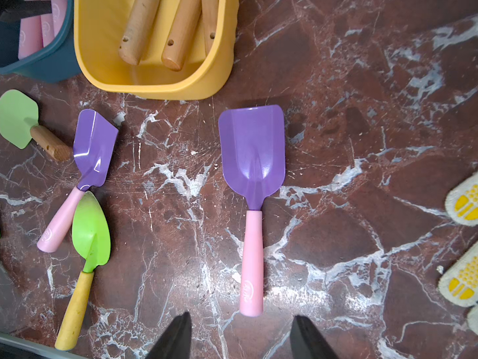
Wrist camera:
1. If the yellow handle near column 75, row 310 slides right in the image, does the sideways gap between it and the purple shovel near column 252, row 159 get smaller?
Yes
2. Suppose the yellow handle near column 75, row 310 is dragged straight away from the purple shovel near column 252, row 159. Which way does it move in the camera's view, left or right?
Left
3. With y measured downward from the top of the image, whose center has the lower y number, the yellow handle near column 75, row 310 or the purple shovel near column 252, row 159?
The purple shovel
